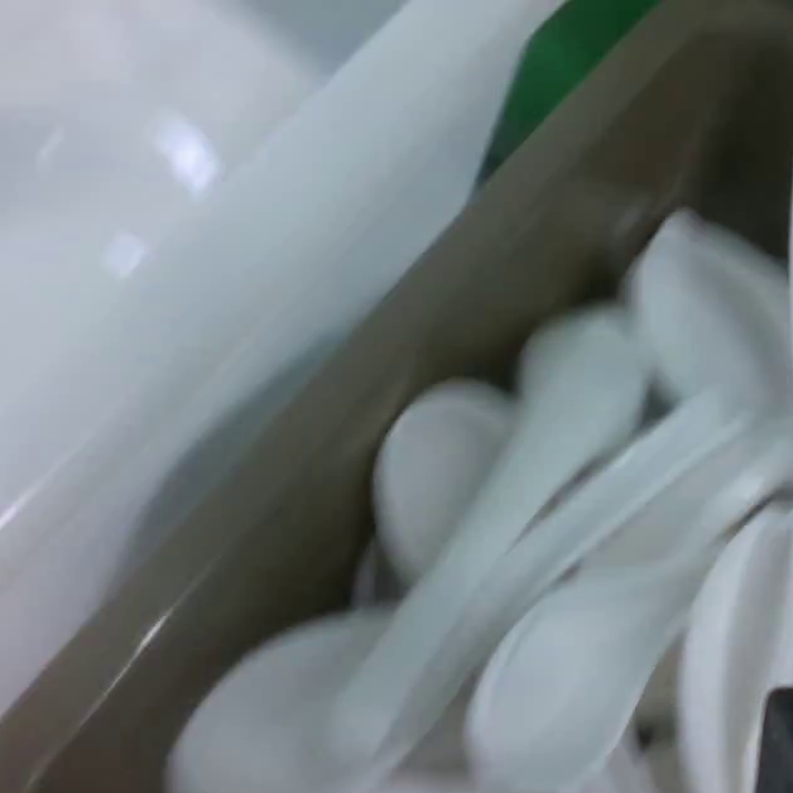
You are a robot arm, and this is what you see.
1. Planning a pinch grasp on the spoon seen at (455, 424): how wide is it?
25 mm
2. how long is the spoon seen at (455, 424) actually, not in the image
49 mm
